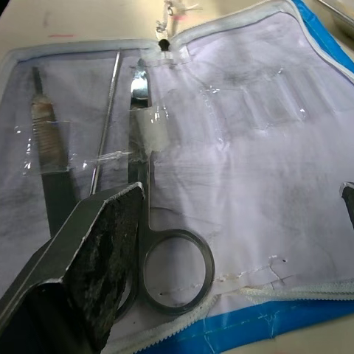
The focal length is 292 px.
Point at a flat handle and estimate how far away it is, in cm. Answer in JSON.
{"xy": [49, 148], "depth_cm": 11.6}
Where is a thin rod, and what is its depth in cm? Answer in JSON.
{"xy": [105, 125], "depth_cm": 12.4}
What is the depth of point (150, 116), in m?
0.12
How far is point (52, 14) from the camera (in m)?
0.20
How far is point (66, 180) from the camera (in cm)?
10.7
